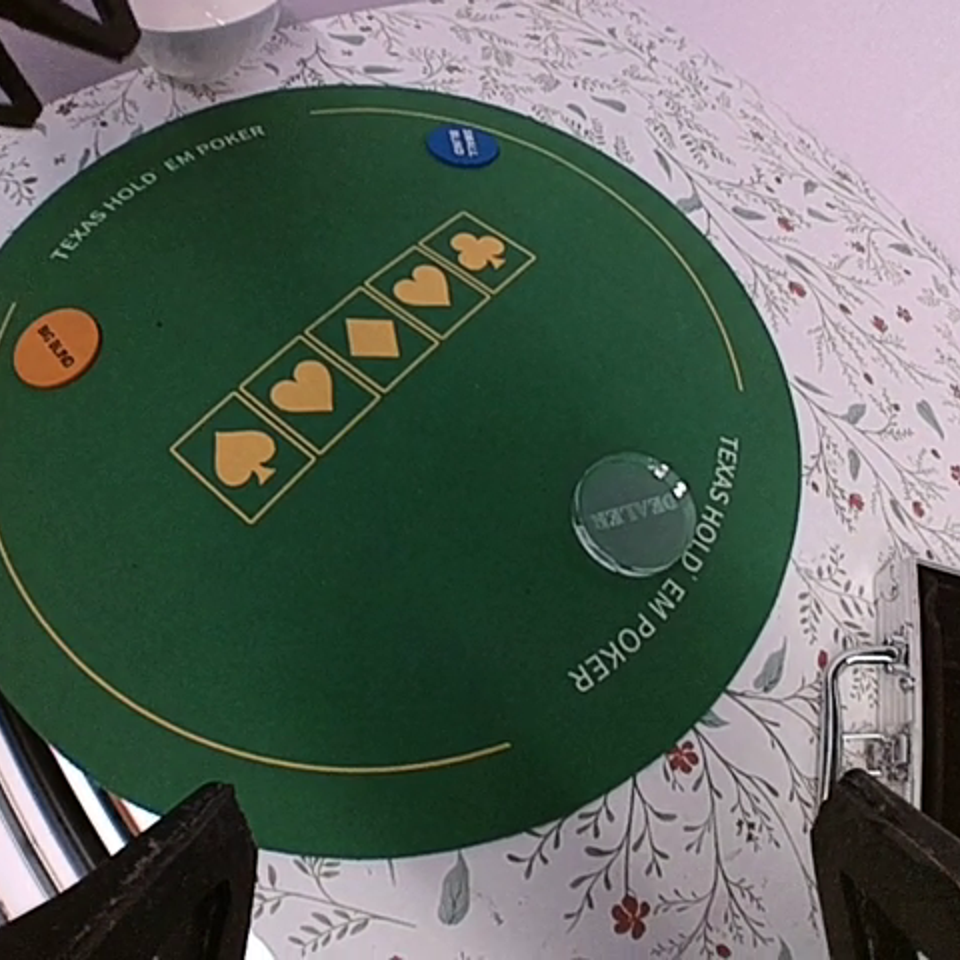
[INFO] side offset from the fingertips to the orange disc: 9.3 inches left
[INFO] end effector lateral offset to the blue chip: 1.8 inches left
[INFO] the blue chip forward separation from fingertips along the gripper's axis: 16.2 inches
